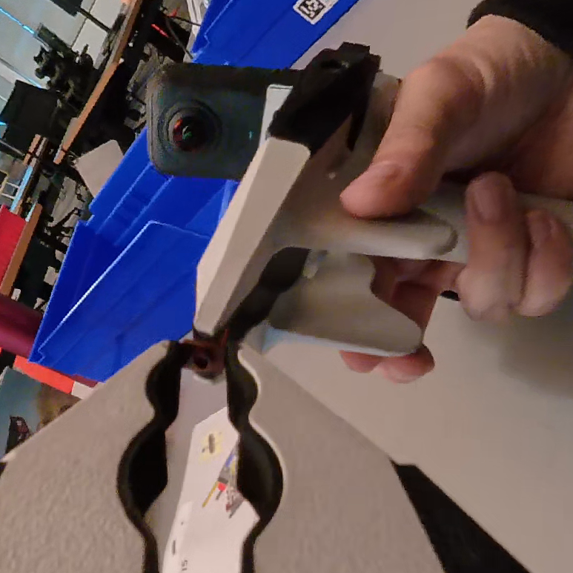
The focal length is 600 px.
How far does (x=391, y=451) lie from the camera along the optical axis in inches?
11.20

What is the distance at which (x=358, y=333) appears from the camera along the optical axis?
18.4 centimetres

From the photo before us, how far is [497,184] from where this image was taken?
203mm

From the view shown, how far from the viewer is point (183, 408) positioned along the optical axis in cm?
49.1

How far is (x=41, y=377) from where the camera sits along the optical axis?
0.91 m

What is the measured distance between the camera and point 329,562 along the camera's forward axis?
7.4cm

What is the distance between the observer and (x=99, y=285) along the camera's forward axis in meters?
0.50

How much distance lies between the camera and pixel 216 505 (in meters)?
0.37

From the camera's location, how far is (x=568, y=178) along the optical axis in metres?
0.23
